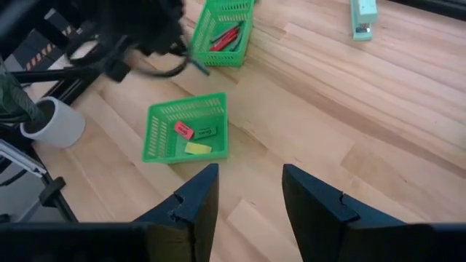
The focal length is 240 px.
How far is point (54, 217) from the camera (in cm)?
47.3
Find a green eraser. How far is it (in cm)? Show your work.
Location: (207, 131)
Edge pixels: (194, 134), (216, 129)
Size in pixels = √((216 − 194)² + (134 − 129)²) = 23 px
Physical size ≈ 4.4 cm
Distance = focal length × physical size ÷ size in pixels = 240 × 4.4 ÷ 23 = 45.9 cm
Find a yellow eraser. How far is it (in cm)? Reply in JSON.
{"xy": [194, 148], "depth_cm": 43.9}
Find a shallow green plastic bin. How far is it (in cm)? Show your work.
Location: (199, 111)
Edge pixels: (181, 100), (187, 161)
Size in pixels = √((187 − 181)² + (161 − 100)²) = 61 px
Physical size ≈ 11.5 cm
Distance = focal length × physical size ÷ size in pixels = 240 × 11.5 ÷ 61 = 45.2 cm
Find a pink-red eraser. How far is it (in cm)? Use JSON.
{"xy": [183, 130], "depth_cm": 46.0}
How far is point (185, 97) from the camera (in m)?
0.505
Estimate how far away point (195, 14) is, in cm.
60.1
